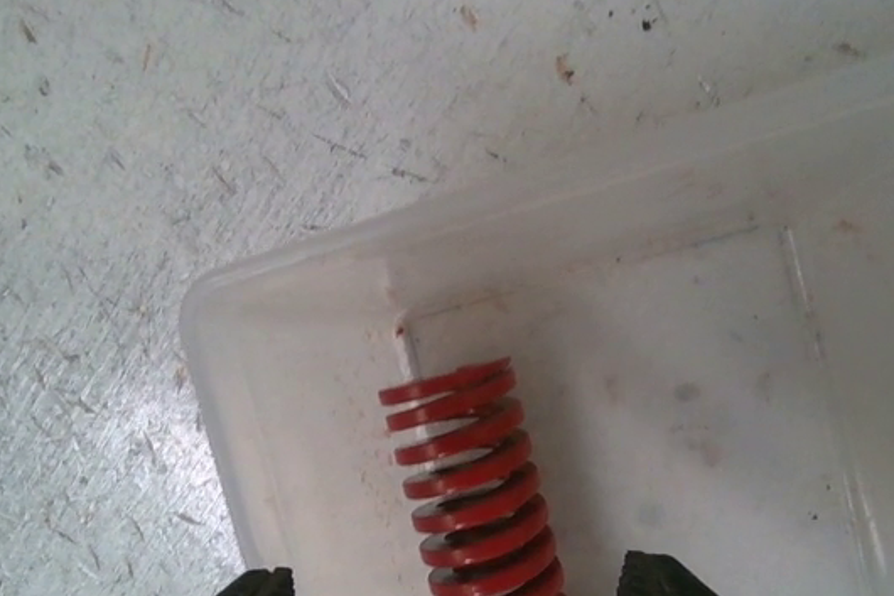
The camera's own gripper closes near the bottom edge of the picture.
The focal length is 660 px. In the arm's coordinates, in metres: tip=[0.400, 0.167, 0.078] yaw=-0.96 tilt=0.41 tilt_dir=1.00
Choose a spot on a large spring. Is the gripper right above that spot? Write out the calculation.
Large spring: at (488, 556)
Spot straight below the gripper: (478, 516)
Error right in the picture ≈ 0.002 m
Error up in the picture ≈ -0.008 m
Picture right, in the arm's axes = (cos(yaw), sin(yaw)) = (cos(-0.96), sin(-0.96)) = (0.574, -0.819)
Picture up, in the arm's axes = (-sin(yaw), cos(yaw)) = (0.819, 0.574)
Move = error right * picture right + error up * picture up = 0.002 * (0.574, -0.819) + (-0.008) * (0.819, 0.574) = (-0.005, -0.006) m
New position = tip + move = (0.400, 0.167) + (-0.005, -0.006) = (0.395, 0.161) m
Length of the move = sqrt((-0.005)^2 + (-0.006)^2) = 0.008 m
Lined up (within 0.02 m)? 0.008 < 0.02, so yes
